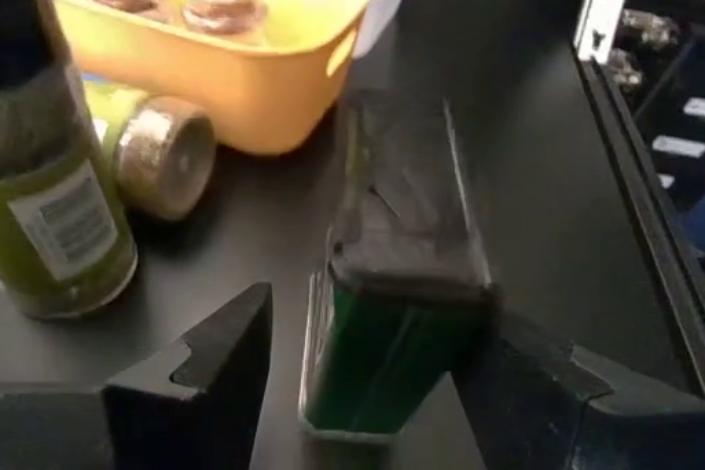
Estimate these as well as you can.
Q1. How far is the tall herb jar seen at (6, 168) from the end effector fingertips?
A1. Roughly 8.7cm.

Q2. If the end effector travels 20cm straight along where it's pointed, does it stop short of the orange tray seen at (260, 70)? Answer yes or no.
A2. No

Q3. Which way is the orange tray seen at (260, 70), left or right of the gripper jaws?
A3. That's left.

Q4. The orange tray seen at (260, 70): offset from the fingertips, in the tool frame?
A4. It's 2.7cm to the left, 5.4cm up and 8.3cm forward.

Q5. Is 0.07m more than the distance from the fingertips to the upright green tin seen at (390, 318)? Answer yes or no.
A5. Yes

